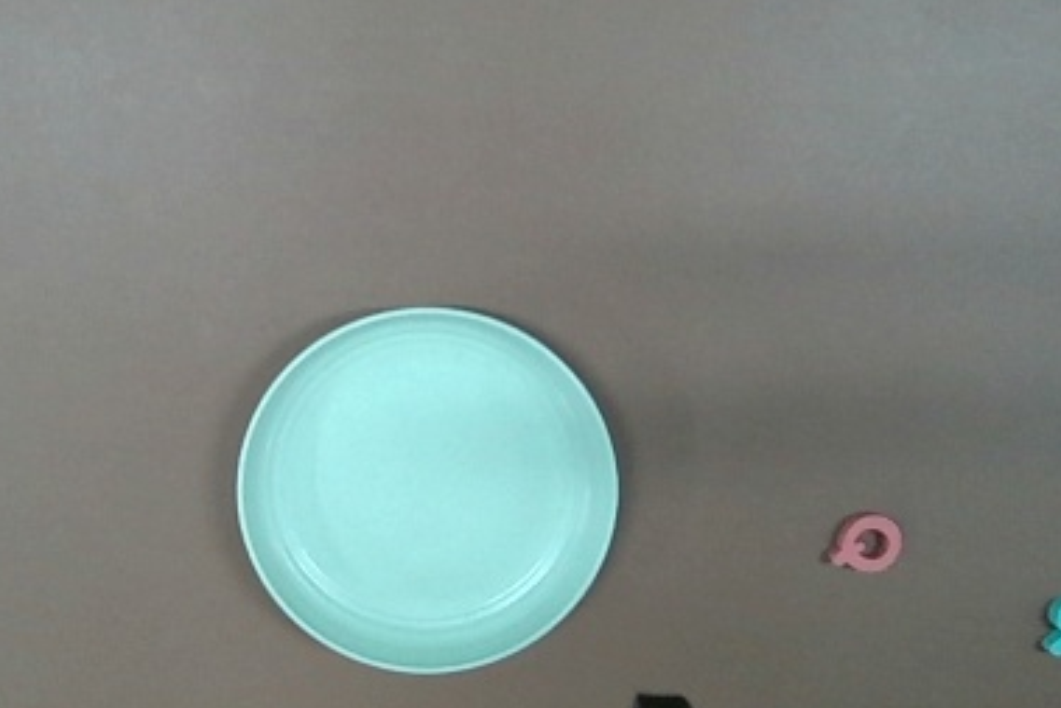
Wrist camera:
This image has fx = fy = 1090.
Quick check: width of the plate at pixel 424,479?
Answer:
20 cm
